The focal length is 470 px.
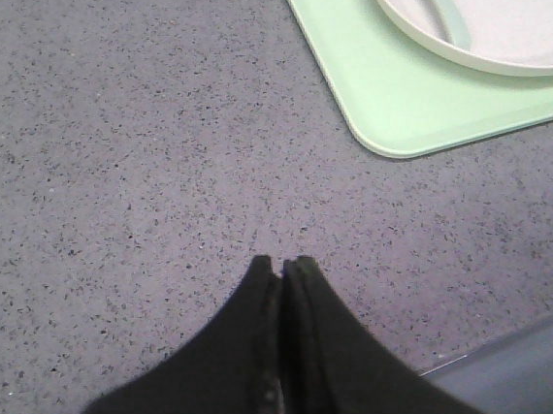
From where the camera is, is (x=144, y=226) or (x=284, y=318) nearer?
(x=284, y=318)

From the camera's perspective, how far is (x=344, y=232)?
0.967 feet

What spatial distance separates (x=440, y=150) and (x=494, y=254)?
0.079 metres

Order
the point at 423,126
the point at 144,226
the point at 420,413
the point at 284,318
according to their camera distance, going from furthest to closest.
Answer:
the point at 423,126 → the point at 144,226 → the point at 284,318 → the point at 420,413

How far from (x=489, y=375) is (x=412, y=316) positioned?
4.8 cm

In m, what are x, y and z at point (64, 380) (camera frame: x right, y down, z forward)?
(-0.107, 0.088, 0.251)

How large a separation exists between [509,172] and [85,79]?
0.997ft

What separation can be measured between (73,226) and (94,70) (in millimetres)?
126

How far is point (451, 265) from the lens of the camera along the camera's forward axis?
0.941ft

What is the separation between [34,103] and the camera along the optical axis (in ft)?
1.090

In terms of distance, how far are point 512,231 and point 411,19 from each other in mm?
192

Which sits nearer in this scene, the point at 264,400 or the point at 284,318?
the point at 264,400

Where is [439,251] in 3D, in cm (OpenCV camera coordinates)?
(10.0, 2.7, 29.1)

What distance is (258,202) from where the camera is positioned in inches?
11.90

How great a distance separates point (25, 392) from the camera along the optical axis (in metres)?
0.248

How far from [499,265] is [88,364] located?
238 mm

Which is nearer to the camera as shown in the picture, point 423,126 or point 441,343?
point 441,343

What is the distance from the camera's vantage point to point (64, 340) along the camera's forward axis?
0.853 ft

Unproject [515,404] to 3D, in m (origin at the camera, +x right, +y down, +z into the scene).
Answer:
(0.123, 0.102, 0.250)

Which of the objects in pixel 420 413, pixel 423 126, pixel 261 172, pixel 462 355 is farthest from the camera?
pixel 423 126

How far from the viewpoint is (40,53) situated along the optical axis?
353mm

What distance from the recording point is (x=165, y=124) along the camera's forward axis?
32.8 cm

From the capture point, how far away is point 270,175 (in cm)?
31.2
